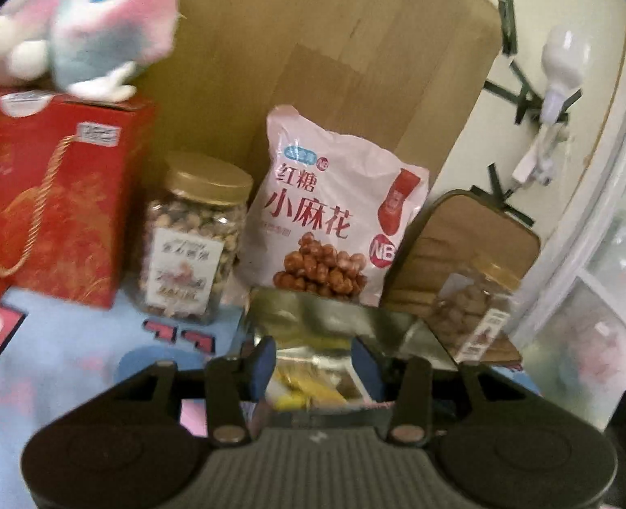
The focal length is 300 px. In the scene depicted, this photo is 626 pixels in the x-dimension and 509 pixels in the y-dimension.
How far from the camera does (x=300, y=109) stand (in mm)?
318

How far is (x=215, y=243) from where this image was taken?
253mm

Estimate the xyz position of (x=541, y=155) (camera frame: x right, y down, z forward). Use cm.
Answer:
(36.4, -16.6, 36.4)

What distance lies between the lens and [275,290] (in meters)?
0.26

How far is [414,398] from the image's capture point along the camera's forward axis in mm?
68

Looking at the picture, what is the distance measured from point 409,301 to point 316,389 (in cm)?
35.9

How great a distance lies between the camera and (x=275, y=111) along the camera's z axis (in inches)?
11.63

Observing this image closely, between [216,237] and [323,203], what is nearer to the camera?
[216,237]

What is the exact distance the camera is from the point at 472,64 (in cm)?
32.1

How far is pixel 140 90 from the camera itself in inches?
10.09

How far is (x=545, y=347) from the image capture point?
51.8cm

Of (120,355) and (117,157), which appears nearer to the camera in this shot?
(117,157)

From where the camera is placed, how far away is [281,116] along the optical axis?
0.982ft

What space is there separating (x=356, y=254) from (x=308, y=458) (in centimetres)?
30.2

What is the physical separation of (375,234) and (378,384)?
27.6 cm

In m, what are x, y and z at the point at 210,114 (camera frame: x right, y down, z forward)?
(-0.113, -0.156, 0.296)

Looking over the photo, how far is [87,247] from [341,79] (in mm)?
317

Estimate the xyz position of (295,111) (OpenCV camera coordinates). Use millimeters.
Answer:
(-20, -155, 302)

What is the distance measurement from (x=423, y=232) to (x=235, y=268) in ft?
0.93

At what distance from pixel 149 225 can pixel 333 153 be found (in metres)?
0.20

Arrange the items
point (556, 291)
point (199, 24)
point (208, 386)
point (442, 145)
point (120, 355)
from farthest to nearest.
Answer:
point (556, 291) → point (442, 145) → point (199, 24) → point (120, 355) → point (208, 386)

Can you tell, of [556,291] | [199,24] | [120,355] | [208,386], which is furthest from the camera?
[556,291]

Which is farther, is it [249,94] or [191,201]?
[249,94]
